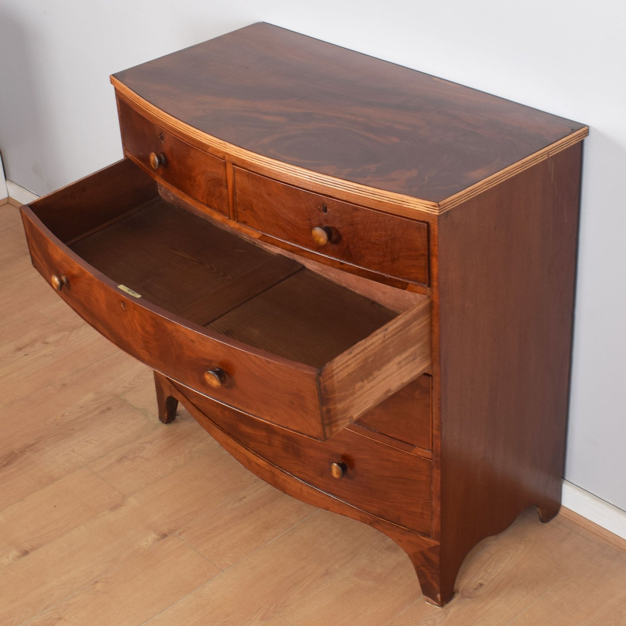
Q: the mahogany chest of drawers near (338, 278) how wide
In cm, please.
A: Around 88.9 centimetres, I'd say.
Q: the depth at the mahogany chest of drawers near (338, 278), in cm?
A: 293.9 centimetres.
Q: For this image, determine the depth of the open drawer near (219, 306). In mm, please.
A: Somewhere near 2878 millimetres.
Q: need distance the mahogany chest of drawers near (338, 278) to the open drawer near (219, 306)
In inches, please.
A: Close to 10.4 inches.
